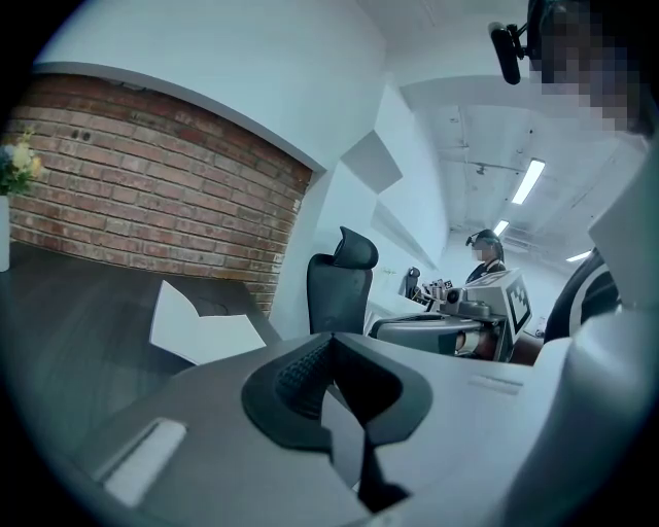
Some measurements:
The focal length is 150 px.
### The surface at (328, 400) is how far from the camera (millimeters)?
About 258 mm.

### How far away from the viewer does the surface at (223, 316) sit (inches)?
About 15.7 in.

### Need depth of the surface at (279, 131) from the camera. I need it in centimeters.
About 49.9 cm.

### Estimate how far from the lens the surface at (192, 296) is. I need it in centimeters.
About 41.5 cm.

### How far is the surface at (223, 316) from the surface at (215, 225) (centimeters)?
About 39.5 cm.

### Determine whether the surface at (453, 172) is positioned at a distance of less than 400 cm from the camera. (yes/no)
Yes.

